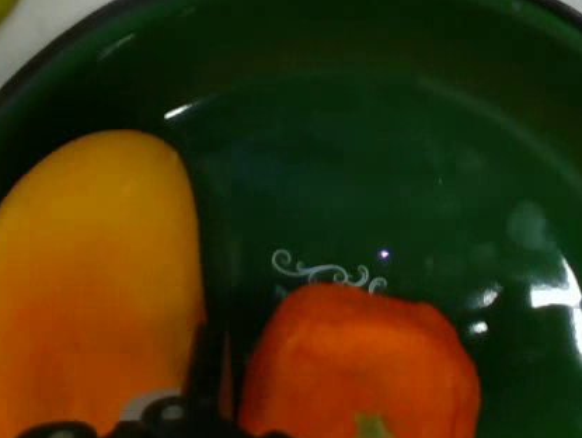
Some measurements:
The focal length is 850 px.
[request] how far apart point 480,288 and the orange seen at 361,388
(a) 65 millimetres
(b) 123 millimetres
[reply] (a)
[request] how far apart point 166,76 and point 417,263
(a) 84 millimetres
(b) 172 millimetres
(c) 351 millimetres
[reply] (a)
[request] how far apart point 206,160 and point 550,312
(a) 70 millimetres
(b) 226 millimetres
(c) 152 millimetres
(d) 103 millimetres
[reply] (d)
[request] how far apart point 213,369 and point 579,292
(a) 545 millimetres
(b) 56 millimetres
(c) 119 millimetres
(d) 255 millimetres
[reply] (c)
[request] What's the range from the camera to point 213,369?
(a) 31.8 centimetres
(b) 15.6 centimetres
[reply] (b)
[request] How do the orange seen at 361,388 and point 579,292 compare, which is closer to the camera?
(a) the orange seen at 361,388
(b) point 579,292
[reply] (a)
